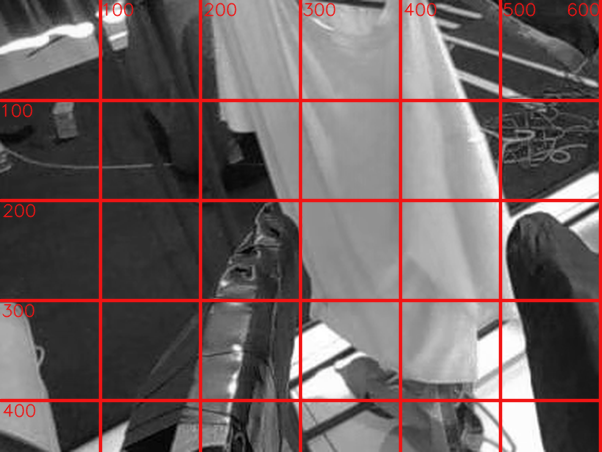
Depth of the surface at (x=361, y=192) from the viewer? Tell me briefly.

The surface at (x=361, y=192) sits about 78.7 cm away.

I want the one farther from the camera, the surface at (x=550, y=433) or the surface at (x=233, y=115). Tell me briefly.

The surface at (x=233, y=115) is the more distant one.

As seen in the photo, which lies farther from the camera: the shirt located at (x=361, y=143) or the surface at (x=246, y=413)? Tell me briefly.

The shirt located at (x=361, y=143) is deeper.

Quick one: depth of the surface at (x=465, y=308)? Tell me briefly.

Roughly 81.0 cm from the viewpoint.

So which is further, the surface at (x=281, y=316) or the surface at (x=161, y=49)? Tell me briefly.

The surface at (x=161, y=49) is further away.

